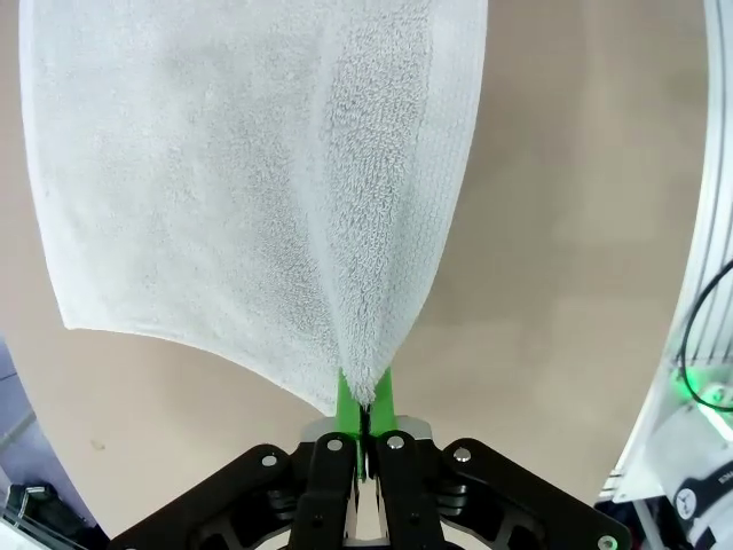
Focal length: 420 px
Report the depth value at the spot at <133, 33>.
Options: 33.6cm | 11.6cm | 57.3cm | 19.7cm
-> 19.7cm
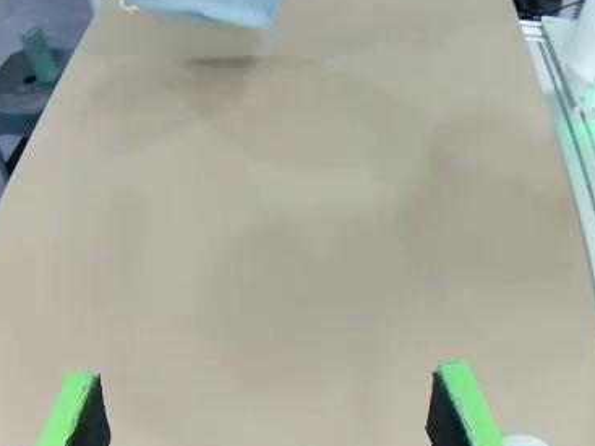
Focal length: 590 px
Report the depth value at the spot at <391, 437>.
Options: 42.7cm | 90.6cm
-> 42.7cm
